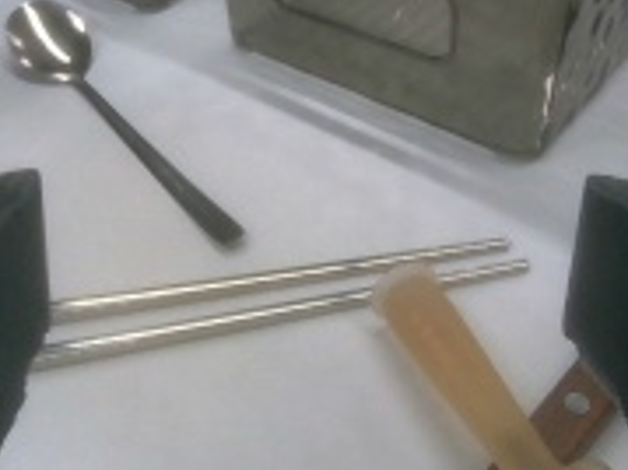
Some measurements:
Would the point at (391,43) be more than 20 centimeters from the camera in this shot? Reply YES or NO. YES
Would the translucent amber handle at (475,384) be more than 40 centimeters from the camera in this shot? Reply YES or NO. NO
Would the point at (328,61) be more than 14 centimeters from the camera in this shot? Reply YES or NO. YES
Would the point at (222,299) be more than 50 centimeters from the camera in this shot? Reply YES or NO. NO
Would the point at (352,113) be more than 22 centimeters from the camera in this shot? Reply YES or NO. YES
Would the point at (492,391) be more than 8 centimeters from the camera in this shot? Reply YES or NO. YES
